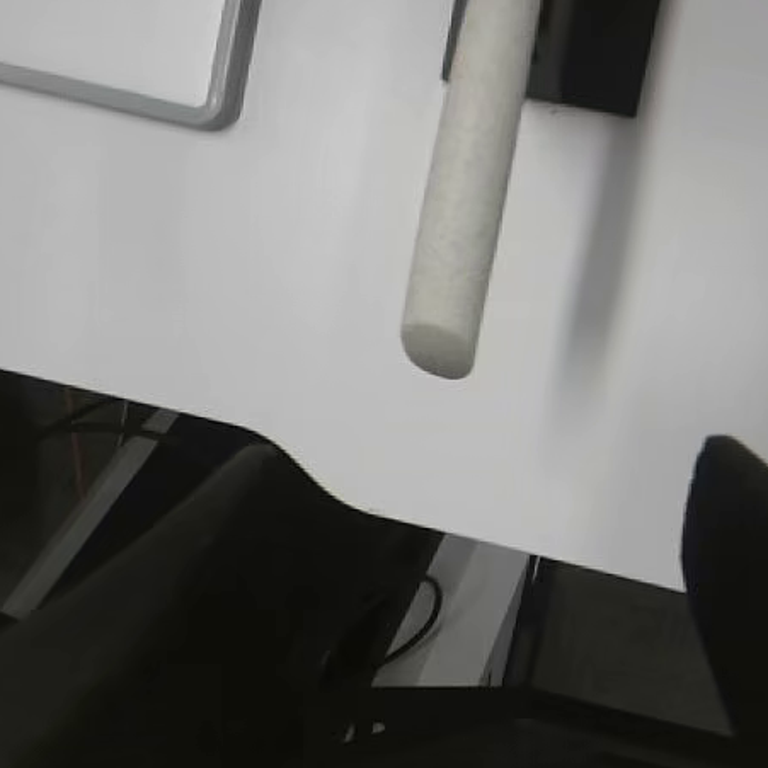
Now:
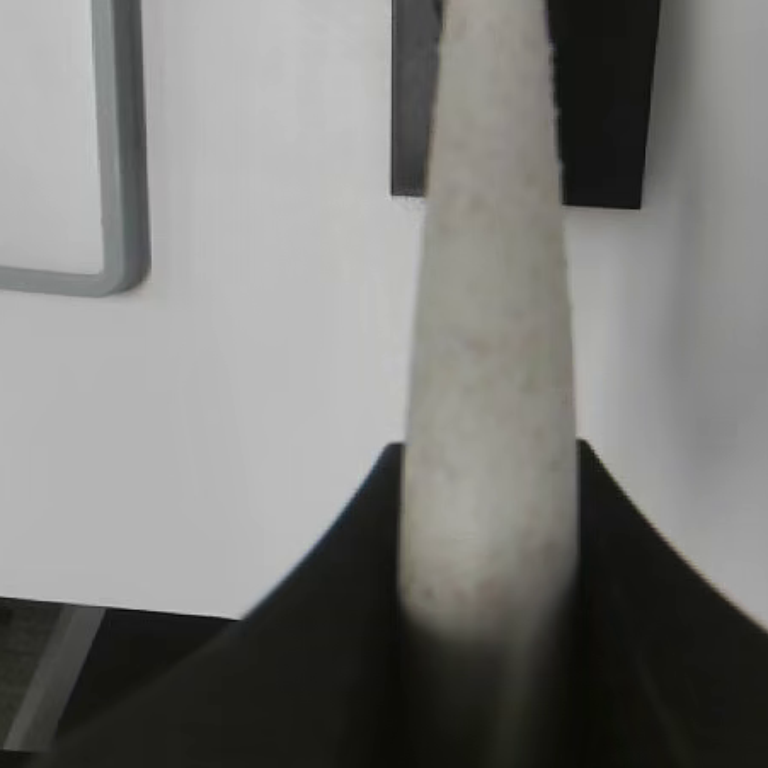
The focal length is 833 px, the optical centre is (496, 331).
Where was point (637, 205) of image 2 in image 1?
[633, 114]
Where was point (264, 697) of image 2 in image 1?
on the gripper
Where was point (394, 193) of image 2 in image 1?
[443, 78]
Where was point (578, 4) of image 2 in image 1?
out of view
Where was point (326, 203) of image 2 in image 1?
[388, 80]
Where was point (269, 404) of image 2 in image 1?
[311, 241]
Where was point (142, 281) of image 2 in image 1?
[233, 123]
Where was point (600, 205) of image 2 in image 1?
[603, 108]
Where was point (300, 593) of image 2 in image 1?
on the gripper
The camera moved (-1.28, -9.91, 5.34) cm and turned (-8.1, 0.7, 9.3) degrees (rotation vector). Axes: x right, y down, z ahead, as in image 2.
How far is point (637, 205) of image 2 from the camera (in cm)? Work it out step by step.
Same point in image 1: (633, 114)
Lens distortion: small
Without the rotation = (633, 114) rotated by (8.1, -0.7, -9.3) degrees = (581, -36)
Parallax in y = -36 - 205 = -241 px
Pixels from centre = -36 - 331 = -367 px
Depth = (focal length * move down - pixels from centre * move ahead) / parallax = (833 * (-9.91) - (-367) * 5.34) / (-241) = (-8255.03 - (-1959.78)) / (-241) = -6295.25 / (-241) = 26.1 cm
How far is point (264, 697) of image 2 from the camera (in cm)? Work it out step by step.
Same point in image 1: it moves with the camera, so can't triangulate
Depth ≈ 6.3 cm
